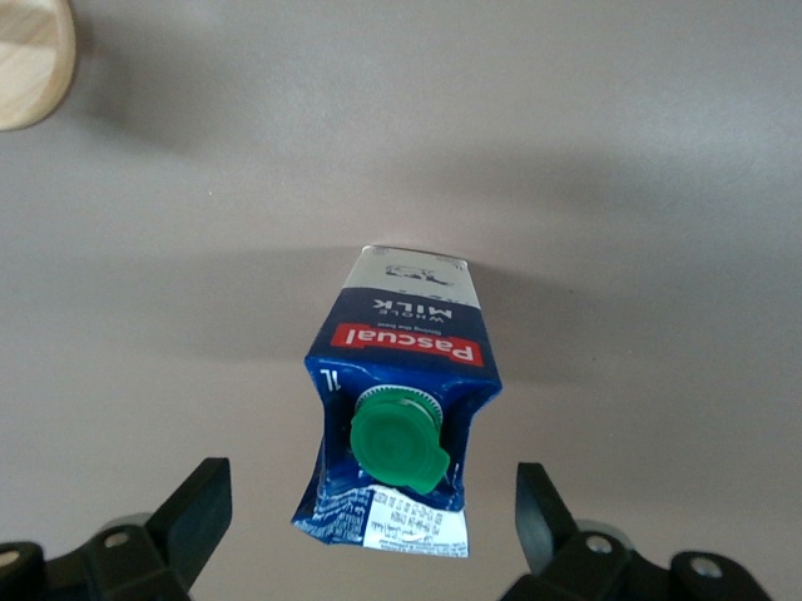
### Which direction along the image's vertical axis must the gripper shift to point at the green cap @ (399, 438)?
up

